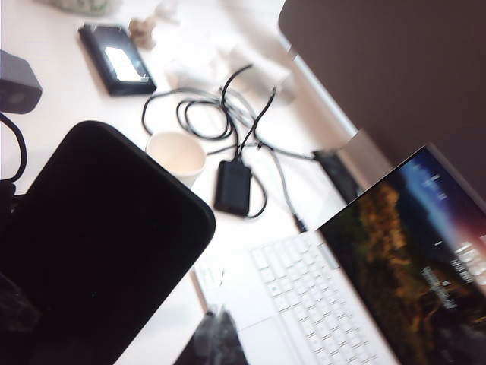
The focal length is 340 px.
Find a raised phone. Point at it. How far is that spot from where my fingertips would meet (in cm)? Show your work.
Where the fingertips would meet: at (215, 316), depth ≈ 9.6 cm
Raised phone: at (98, 244), depth ≈ 16.1 cm
Ahead = object depth - fingertip depth = 16.1 - 9.6 = 6.5 cm
Right of the fingertips ≈ -6.0 cm
Down from the fingertips ≈ -0.8 cm
Distance = √(ahead² + right² + down²) = √(6.5² + (-6.0)² + (-0.8)²) = 8.9 cm
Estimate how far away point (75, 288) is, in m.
0.17
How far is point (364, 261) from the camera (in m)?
0.49
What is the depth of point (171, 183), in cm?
15.2
